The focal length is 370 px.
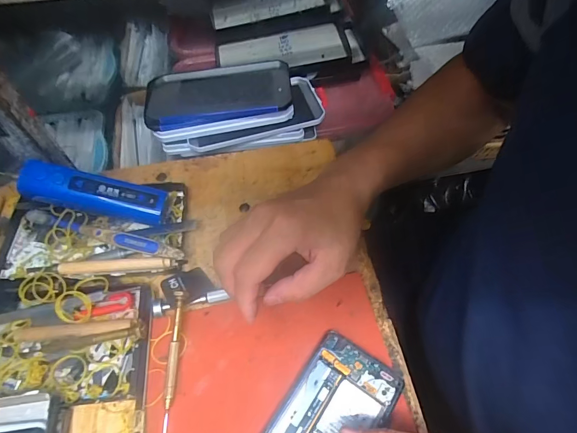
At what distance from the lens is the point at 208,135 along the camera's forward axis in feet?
1.474

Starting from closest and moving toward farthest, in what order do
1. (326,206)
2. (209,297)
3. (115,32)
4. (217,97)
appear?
(326,206), (209,297), (217,97), (115,32)

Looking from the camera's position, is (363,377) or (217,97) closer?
(363,377)

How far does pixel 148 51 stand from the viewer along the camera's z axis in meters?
0.606

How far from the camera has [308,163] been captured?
430mm

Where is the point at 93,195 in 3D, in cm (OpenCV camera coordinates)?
(-18.6, -2.0, 34.9)

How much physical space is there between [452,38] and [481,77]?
1.039 ft

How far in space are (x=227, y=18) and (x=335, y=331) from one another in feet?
1.601

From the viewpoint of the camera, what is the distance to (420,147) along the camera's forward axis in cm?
35.6

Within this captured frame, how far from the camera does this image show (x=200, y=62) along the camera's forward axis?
571 millimetres

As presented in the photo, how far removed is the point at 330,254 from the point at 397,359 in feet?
0.391

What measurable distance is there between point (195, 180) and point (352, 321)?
0.762ft

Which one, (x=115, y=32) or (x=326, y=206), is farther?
(x=115, y=32)

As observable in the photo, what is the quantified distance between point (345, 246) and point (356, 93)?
32.9cm

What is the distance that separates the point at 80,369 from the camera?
310 millimetres

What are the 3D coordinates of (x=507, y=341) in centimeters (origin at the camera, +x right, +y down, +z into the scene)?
(17.2, 9.8, 28.7)

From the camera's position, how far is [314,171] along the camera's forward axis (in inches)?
16.66

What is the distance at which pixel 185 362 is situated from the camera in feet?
1.029

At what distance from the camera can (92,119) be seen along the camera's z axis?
1.977 feet

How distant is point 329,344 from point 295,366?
0.116 feet

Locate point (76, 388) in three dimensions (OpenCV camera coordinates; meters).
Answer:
(-0.175, 0.142, 0.302)

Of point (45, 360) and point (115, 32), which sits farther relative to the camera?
point (115, 32)

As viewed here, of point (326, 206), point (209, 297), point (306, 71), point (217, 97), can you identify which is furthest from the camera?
point (306, 71)
